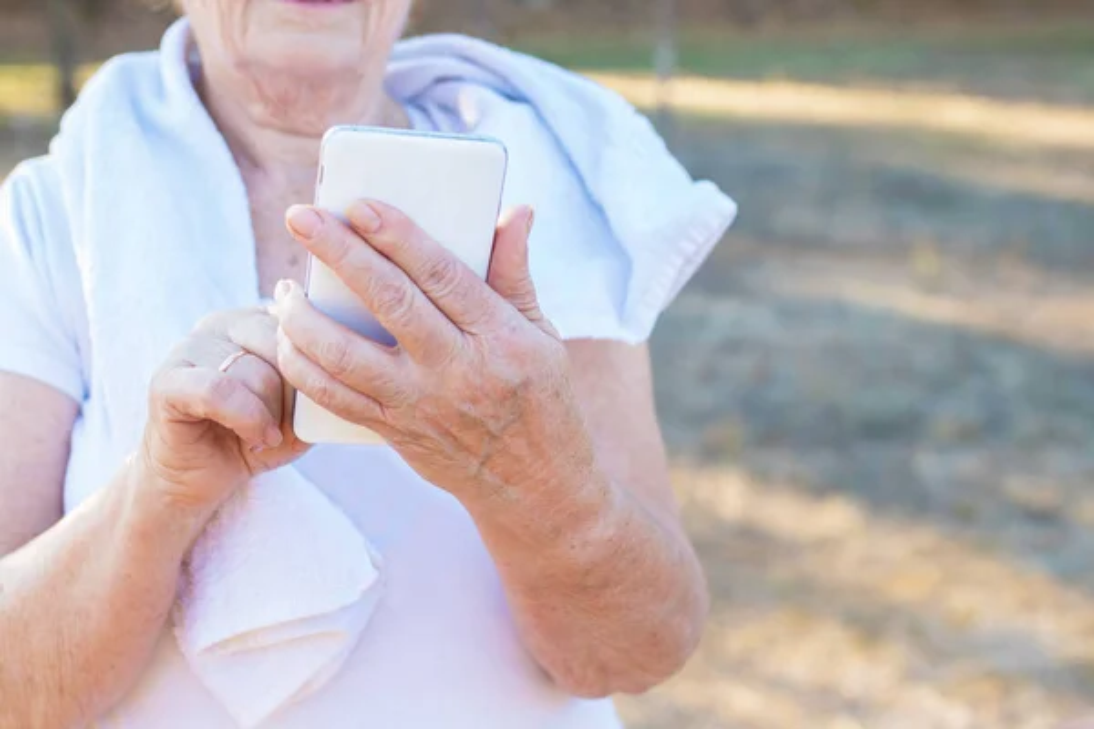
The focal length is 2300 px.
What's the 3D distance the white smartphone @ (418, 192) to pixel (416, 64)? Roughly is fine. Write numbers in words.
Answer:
thirty-eight centimetres
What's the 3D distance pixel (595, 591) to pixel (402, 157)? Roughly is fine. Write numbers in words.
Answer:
twenty-nine centimetres
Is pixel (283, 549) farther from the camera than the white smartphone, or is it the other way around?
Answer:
pixel (283, 549)
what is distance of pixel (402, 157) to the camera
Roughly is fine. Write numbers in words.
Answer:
ninety-eight centimetres
